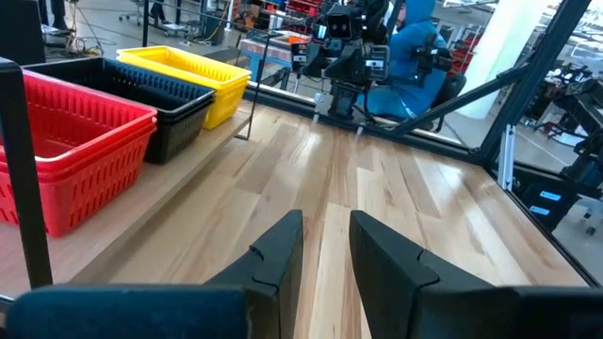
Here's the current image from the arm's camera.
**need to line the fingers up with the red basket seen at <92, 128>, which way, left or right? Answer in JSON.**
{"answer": "left"}

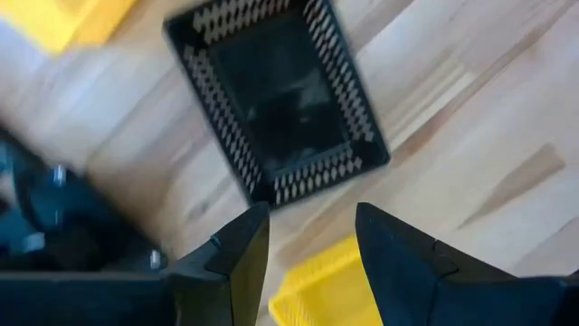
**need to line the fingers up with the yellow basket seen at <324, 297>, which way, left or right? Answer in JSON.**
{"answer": "right"}

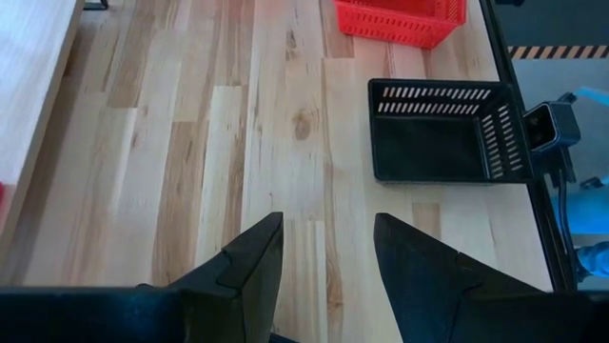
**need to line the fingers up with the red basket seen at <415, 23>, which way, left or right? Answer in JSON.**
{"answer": "right"}

